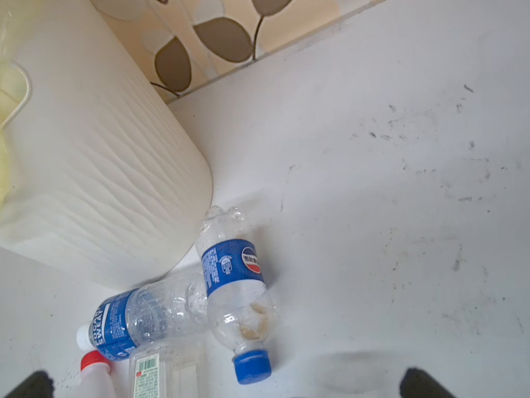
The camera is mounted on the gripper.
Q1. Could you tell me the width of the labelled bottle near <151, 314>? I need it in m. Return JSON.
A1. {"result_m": 0.053}

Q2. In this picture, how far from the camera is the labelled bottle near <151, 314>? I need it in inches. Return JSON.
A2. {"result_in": 13.2}

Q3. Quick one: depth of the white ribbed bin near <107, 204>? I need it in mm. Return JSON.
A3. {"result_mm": 331}

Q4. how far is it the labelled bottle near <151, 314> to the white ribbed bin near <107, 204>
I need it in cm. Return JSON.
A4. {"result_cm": 10.7}

